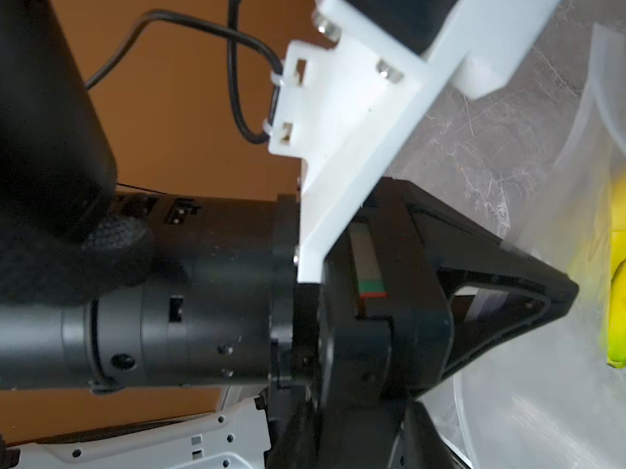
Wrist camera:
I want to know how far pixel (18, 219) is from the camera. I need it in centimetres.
Estimated at 7.7 cm.

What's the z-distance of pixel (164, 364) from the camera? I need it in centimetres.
Around 10.9 cm.

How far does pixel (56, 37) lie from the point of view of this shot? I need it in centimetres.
7.6 cm.

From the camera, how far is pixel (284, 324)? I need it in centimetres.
Around 10.4 cm.

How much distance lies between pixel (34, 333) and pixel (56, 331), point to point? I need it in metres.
That's roughly 0.005 m.

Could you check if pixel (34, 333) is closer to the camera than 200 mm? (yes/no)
yes

